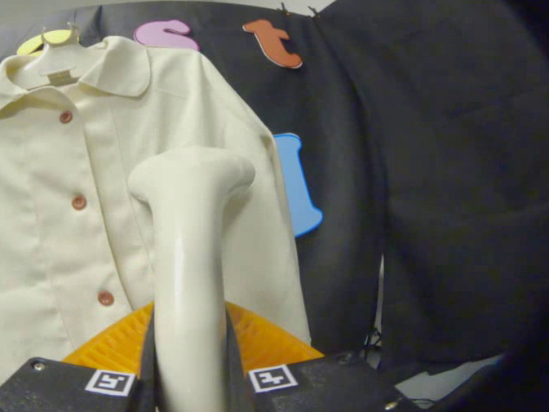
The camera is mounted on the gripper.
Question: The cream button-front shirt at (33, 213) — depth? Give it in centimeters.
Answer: approximately 16.1 cm

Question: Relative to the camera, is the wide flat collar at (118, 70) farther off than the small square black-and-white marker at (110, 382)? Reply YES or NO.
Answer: YES

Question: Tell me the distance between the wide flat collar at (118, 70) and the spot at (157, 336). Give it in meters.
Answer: approximately 0.303 m

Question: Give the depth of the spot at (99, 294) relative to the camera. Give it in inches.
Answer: approximately 7.1 in

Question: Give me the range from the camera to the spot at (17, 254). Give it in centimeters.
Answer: approximately 14.5 cm

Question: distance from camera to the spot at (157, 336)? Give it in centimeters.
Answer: approximately 9.7 cm

